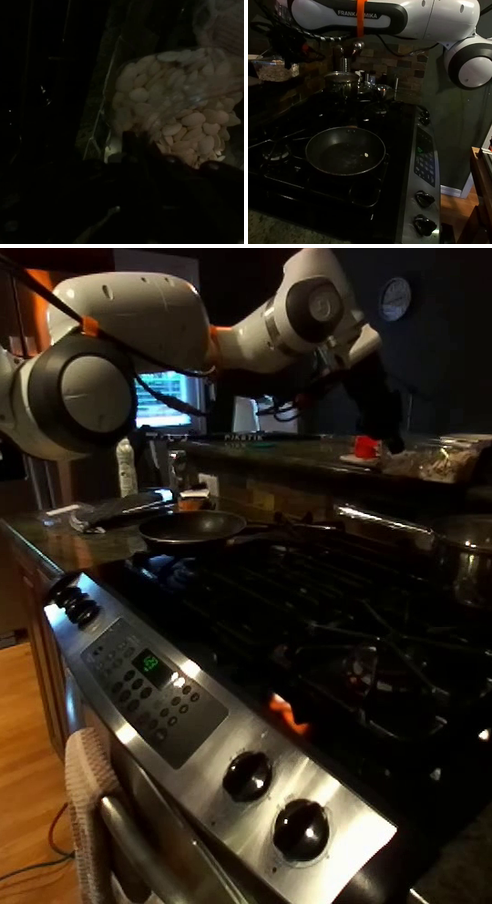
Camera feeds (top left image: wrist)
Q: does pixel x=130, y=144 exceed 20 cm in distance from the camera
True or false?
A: False.
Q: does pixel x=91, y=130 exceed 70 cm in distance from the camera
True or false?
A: False.
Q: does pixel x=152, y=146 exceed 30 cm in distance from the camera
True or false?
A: False.
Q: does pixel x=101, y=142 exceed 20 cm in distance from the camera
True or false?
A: True.
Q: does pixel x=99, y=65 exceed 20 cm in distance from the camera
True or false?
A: True.
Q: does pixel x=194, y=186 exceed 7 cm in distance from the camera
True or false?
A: True.
